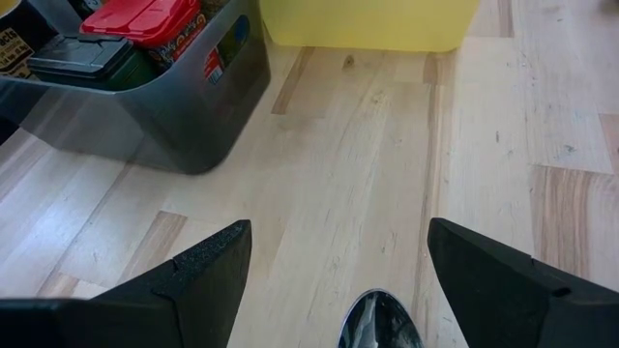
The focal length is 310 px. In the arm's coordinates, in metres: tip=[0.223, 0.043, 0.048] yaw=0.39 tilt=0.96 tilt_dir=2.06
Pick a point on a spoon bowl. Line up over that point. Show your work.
Spoon bowl: pixel (380, 320)
Where the gripper would land: (350, 284)
Error right in the picture: about 0.011 m
Error up in the picture: about -0.022 m
Picture right, in the arm's axes = (cos(yaw), sin(yaw)) = (cos(0.39), sin(0.39)) = (0.925, 0.380)
Picture up, in the arm's axes = (-sin(yaw), cos(yaw)) = (-0.380, 0.925)
Move = error right * picture right + error up * picture up = 0.011 * (0.925, 0.380) + (-0.022) * (-0.380, 0.925) = (0.019, -0.016) m
Target = tip + move = (0.223, 0.043) + (0.019, -0.016) = (0.242, 0.027) m
Distance to move = sqrt(0.019^2 + (-0.016)^2) = 0.025 m
Lined up to begin with (within 0.02 m)? 0.025 >= 0.02, so no
